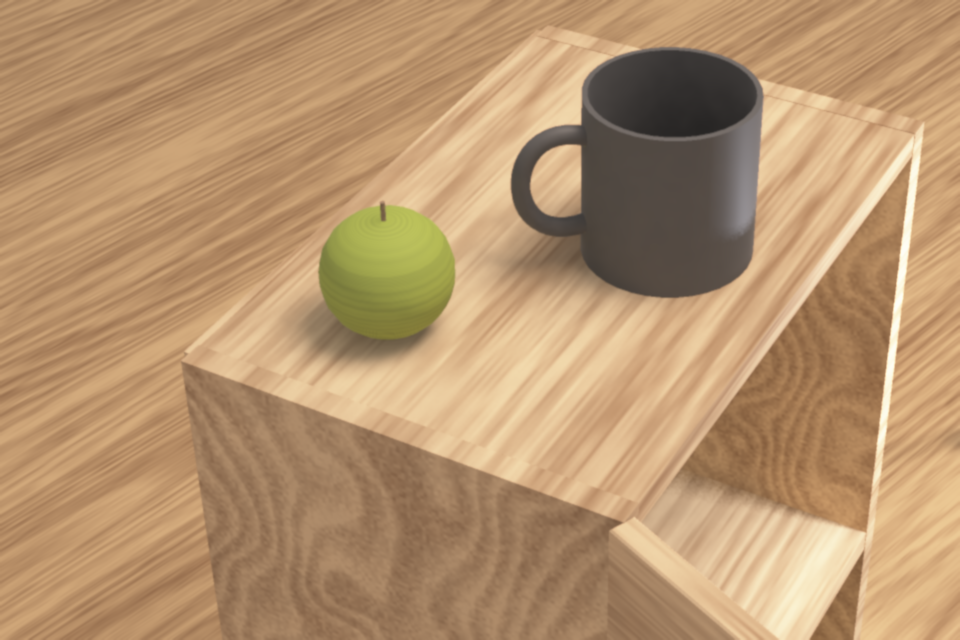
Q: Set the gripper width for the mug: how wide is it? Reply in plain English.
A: My estimate is 11.7 centimetres.
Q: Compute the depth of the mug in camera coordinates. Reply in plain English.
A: About 95.4 centimetres from the camera.
